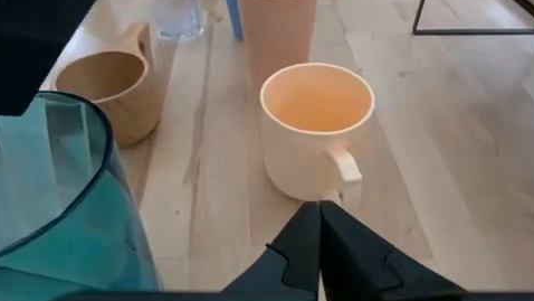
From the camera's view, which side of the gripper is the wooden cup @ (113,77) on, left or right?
Left.
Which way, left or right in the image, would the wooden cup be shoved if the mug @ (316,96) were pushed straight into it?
Left.
